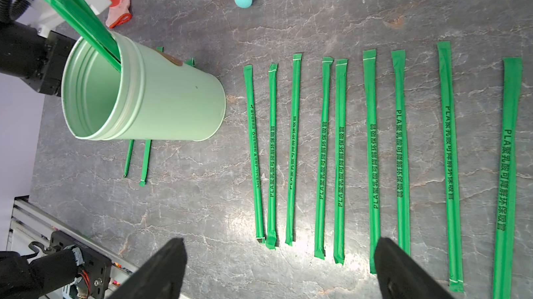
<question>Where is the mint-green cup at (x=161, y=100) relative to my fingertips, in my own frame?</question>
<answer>Left by 5.1 in; up by 0.2 in; forward by 6.4 in.</answer>
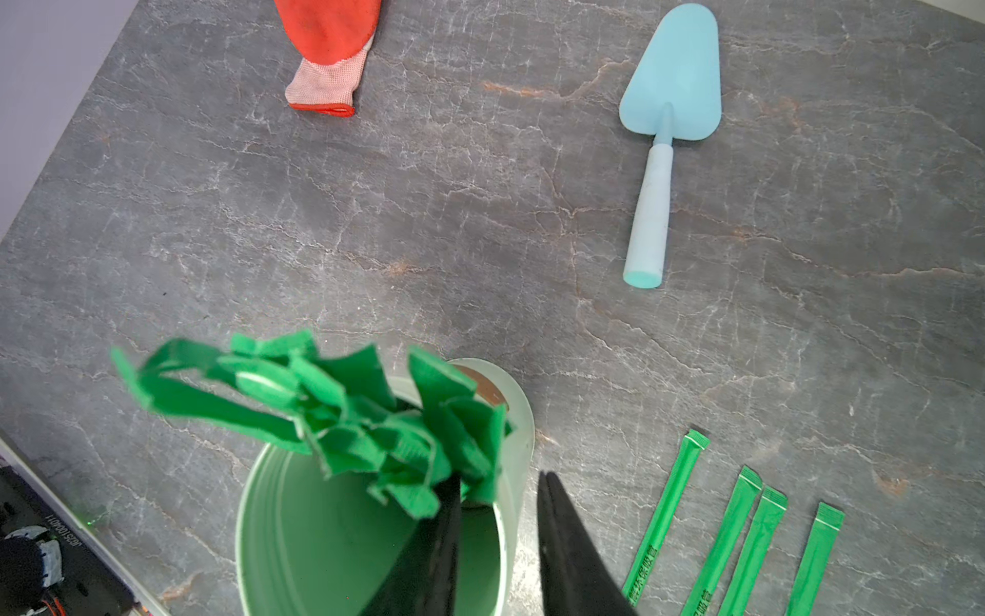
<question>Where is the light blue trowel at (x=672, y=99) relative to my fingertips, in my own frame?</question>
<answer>Right by 5.3 in; up by 3.8 in; forward by 9.5 in.</answer>
